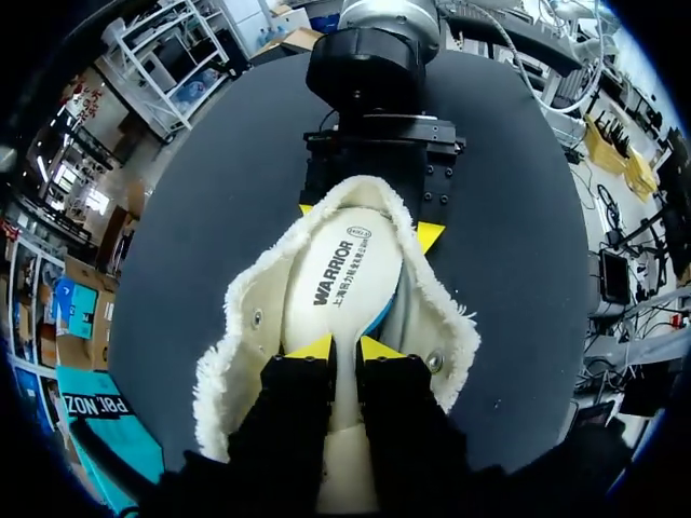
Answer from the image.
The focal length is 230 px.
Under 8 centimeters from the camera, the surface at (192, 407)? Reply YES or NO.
NO
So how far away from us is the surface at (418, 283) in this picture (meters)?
About 0.110 meters from the camera.
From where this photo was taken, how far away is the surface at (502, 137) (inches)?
That's 8.0 inches.
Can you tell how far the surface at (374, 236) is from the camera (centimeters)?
Roughly 14.7 centimeters from the viewpoint.
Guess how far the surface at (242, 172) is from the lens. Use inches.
Depth: 10.2 inches.
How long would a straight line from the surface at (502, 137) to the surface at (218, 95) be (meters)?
About 3.280 meters apart.
